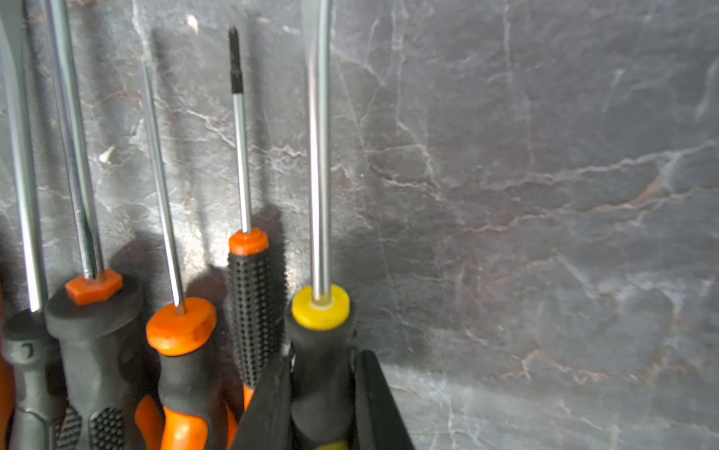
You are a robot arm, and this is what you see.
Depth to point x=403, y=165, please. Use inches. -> I'd say 3.4 in.
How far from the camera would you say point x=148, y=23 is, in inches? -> The depth is 3.1 in.
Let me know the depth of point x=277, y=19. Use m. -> Close to 0.076 m.
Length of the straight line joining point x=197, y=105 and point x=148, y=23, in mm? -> Just about 24 mm.
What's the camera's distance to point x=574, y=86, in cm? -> I'd say 7.8 cm.
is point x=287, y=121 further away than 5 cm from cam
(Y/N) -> Y
